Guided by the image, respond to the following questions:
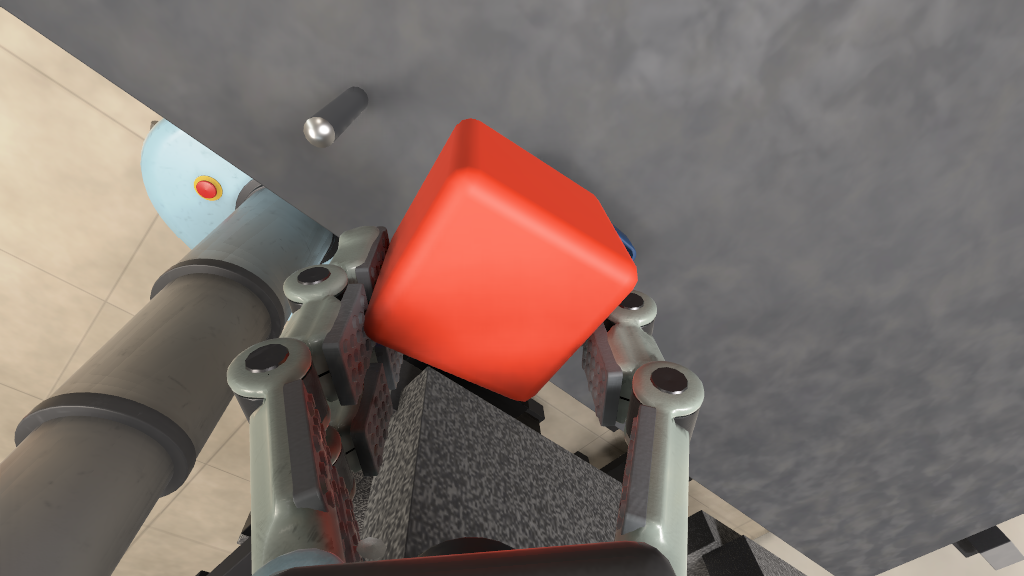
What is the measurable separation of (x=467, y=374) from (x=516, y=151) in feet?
0.197

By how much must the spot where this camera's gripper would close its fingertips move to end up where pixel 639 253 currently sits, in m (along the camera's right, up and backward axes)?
(0.121, 0.032, -0.252)

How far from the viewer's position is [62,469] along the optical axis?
1.192ft

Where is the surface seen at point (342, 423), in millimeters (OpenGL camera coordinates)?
(-40, -32, -108)

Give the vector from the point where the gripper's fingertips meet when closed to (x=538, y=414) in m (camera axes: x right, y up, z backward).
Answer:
(0.098, -0.418, -1.370)

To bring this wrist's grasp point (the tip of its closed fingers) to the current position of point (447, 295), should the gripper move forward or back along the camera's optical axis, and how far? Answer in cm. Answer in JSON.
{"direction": "back", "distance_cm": 4.4}

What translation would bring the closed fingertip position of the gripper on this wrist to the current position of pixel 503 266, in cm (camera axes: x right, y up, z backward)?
(0.8, 0.7, 4.7)

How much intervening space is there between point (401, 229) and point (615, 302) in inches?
2.43

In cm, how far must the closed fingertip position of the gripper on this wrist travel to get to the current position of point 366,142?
23.5

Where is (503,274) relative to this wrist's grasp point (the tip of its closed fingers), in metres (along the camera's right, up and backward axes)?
(0.008, 0.005, 0.046)

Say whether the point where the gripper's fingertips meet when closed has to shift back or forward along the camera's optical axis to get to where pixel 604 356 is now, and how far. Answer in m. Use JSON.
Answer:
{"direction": "back", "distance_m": 0.039}

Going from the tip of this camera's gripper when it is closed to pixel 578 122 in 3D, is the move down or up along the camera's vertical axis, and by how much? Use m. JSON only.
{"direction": "up", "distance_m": 0.123}

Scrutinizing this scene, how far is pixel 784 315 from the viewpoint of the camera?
0.447 metres

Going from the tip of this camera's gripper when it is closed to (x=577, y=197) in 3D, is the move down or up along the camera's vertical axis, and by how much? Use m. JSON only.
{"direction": "up", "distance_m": 0.026}

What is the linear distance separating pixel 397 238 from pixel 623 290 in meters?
0.062

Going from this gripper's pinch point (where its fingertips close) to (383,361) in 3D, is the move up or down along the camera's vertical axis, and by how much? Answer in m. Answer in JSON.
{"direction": "down", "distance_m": 0.019}

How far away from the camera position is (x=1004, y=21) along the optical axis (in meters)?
0.316

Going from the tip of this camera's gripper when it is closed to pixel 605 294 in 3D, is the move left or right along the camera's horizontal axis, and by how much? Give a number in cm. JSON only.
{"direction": "right", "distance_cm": 3.1}

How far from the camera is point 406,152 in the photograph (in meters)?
0.337

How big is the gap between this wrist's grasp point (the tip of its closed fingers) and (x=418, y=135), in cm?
22.5
